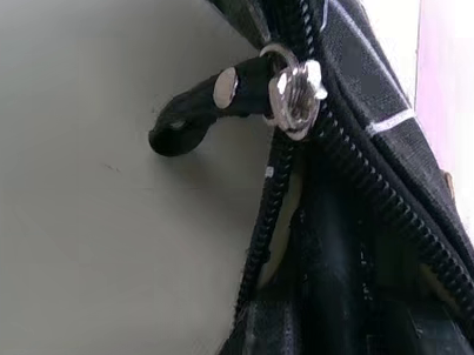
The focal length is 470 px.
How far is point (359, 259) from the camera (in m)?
0.079
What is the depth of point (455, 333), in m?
0.068
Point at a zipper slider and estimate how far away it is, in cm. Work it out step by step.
Position in the image: (298, 92)
Opposite edges: (291, 51), (298, 141)
Size in the image = √((298 - 291)² + (141 - 51)²) = 90 px
Real size ≈ 1.3 cm
Depth = focal length × real size / size in the image = 470 × 1.3 / 90 = 6.8 cm
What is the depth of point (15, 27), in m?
0.116
